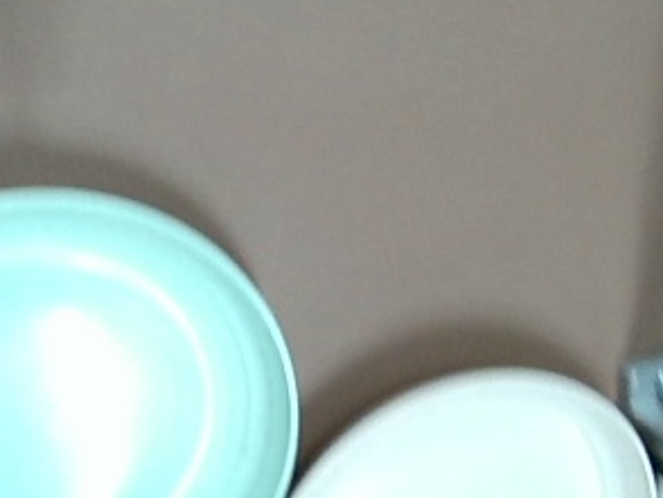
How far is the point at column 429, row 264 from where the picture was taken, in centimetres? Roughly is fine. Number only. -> 38
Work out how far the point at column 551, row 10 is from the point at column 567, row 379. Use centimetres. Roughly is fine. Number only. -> 17
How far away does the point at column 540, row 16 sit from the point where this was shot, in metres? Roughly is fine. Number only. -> 0.37
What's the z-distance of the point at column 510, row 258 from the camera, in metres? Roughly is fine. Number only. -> 0.40
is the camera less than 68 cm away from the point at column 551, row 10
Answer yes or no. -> Yes.
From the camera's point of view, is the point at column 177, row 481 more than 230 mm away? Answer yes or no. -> Yes.
